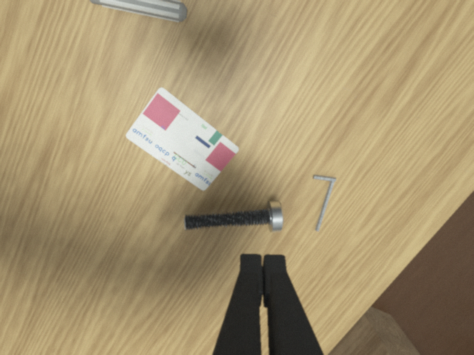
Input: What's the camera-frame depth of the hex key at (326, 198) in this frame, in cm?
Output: Roughly 28.5 cm.
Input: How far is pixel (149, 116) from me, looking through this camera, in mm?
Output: It's about 241 mm away.
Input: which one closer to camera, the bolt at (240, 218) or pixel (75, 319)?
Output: The bolt at (240, 218) is the nearer one.
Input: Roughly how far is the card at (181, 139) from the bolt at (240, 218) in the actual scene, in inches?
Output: Around 3.5 in.
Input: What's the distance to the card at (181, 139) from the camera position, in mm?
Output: Somewhere near 252 mm.
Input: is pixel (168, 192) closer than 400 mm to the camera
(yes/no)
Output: Yes.
